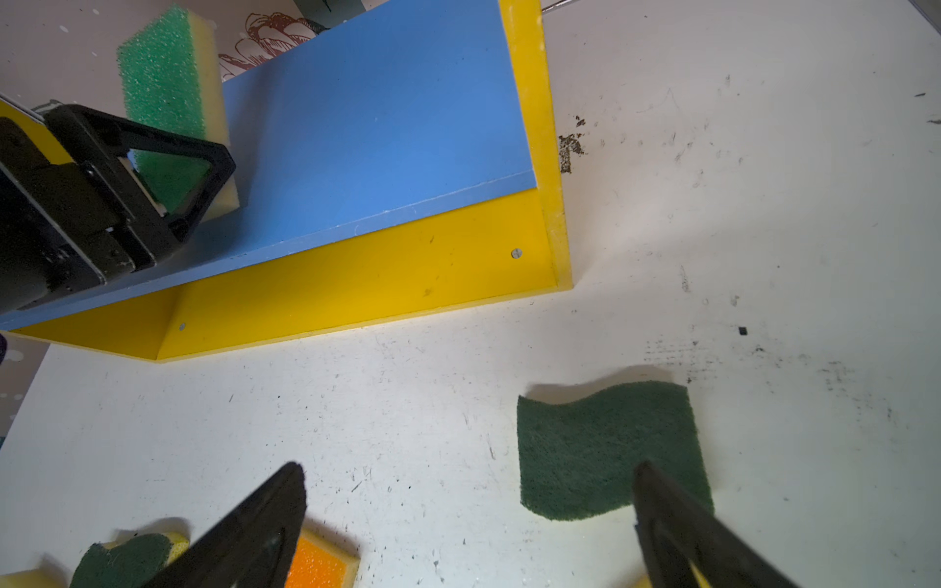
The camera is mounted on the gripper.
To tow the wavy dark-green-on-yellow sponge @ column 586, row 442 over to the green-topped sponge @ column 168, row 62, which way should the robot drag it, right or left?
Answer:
left
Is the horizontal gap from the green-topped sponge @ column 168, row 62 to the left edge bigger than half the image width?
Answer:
no
